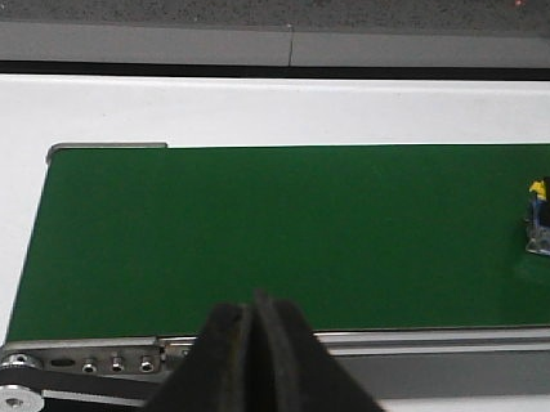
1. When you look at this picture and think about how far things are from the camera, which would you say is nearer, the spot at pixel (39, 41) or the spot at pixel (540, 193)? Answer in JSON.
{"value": "spot at pixel (540, 193)"}
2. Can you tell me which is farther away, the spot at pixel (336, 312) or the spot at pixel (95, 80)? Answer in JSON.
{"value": "spot at pixel (95, 80)"}
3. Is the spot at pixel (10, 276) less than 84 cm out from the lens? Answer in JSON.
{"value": true}
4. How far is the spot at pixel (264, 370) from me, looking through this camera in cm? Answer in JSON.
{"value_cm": 9.6}
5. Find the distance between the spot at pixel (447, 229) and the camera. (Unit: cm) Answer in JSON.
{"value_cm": 39.1}
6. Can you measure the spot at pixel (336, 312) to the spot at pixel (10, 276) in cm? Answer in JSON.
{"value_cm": 22.9}
